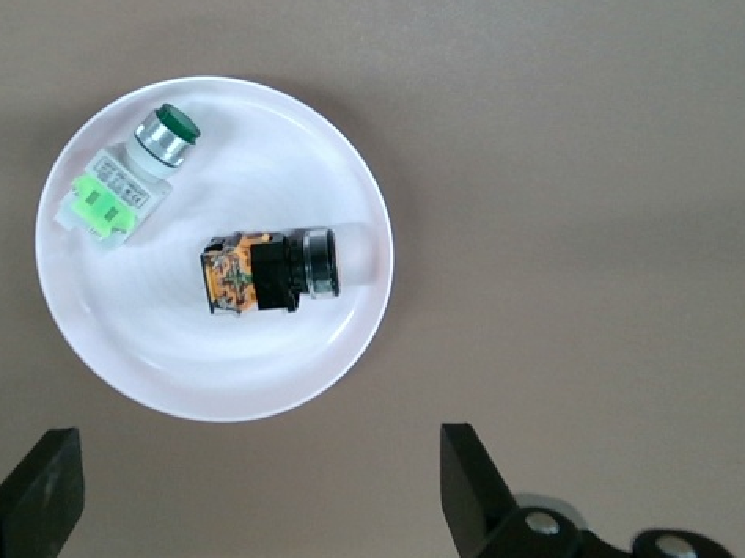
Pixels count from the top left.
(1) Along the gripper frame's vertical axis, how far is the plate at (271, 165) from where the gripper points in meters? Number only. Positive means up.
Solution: +0.067
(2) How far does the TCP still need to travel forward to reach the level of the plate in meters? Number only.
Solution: 0.158
